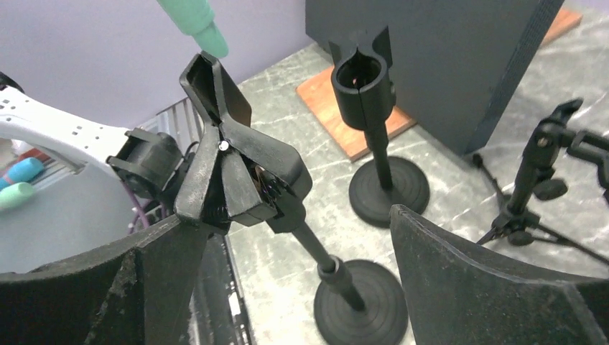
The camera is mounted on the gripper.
> Is the spring clamp seen at (233,168) left or right of the gripper, and by how much?
left 0.025 metres
